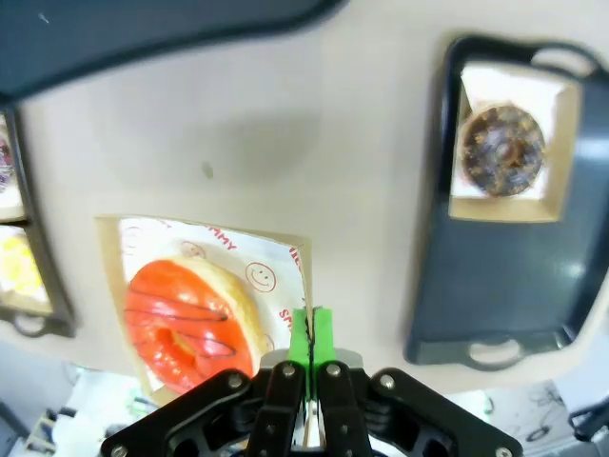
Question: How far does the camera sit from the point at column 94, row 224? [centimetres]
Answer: 38.0 centimetres

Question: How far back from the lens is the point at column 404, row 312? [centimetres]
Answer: 41.0 centimetres

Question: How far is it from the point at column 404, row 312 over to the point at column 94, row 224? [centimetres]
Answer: 40.7 centimetres

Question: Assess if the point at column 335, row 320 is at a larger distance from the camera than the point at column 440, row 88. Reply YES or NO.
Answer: YES

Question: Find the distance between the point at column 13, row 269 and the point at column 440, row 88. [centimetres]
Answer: 60.8 centimetres

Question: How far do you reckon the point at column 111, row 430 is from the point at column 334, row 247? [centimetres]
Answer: 70.8 centimetres

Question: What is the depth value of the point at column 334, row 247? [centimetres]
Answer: 37.4 centimetres

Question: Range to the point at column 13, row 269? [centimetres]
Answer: 38.4 centimetres

